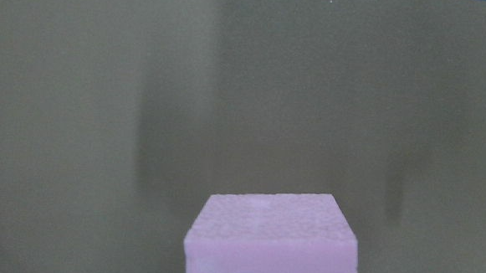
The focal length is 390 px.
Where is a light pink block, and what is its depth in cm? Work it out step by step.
Position in the image: (268, 254)
Endpoints: (186, 255), (356, 255)
Size in the image = 356 - 186 = 170 px
True size ≈ 5.8 cm
Distance = focal length · true size / size in the image = 390 · 5.8 / 170 = 13.3 cm
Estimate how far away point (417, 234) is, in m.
0.193
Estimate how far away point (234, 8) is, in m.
0.185
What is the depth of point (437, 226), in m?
0.192
